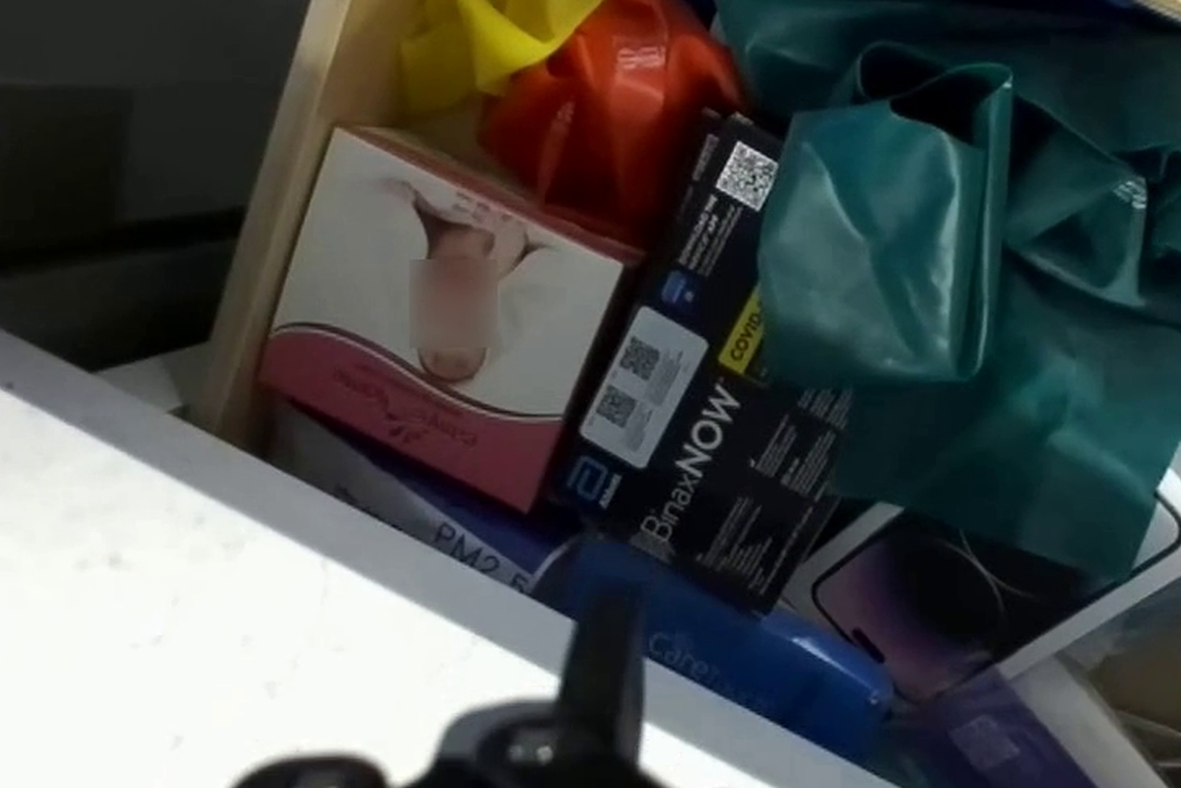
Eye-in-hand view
> Before I pick it up, is the pink-and-white box wider than 31 cm?
[A] No
[B] Yes
A
> Need the farther of the pink-and-white box and the dark green fabric seen at <1035, 167> from the camera.
[A] the pink-and-white box
[B] the dark green fabric
A
